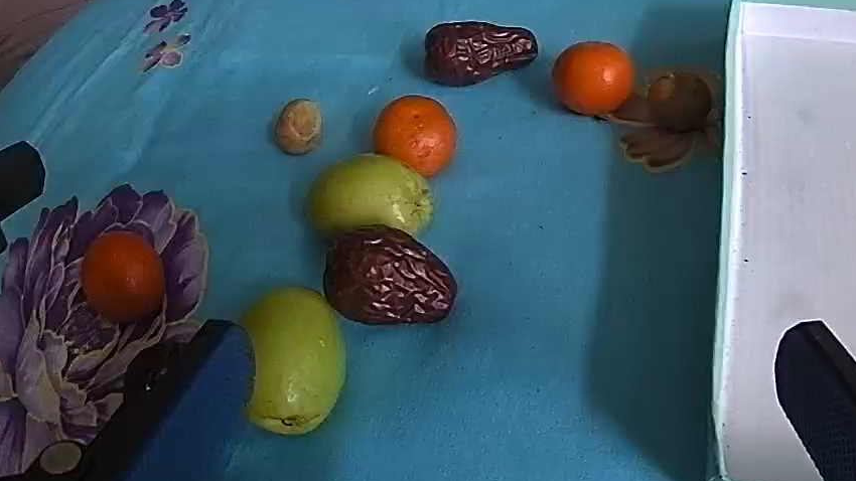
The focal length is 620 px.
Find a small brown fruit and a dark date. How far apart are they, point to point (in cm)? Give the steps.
Small brown fruit: pixel (298, 131), depth ≈ 28.1 cm
Dark date: pixel (465, 53), depth ≈ 29.2 cm
Difference across the image ≈ 8.7 cm
Depth difference = 29.2 − 28.1 = 1.1 cm
Total distance = √(difference across the image² + depth difference²) = √(8.7² + 1.1²) = 8.8 cm
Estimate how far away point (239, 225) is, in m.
0.254
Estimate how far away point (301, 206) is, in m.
0.259
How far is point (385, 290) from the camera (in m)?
0.194
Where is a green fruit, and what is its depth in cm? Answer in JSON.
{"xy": [298, 344], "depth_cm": 17.8}
